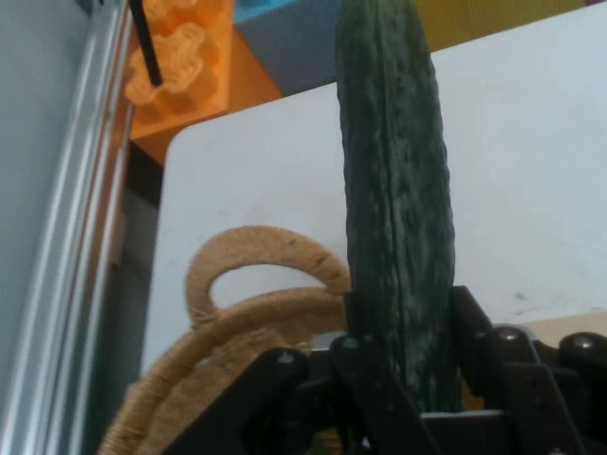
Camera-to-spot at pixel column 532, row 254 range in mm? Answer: 389
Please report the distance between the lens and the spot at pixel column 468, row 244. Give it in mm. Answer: 411
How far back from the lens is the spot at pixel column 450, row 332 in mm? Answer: 168
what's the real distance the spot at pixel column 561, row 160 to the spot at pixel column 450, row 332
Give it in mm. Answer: 292
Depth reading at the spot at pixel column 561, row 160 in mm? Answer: 412
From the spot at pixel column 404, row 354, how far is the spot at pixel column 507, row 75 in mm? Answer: 367
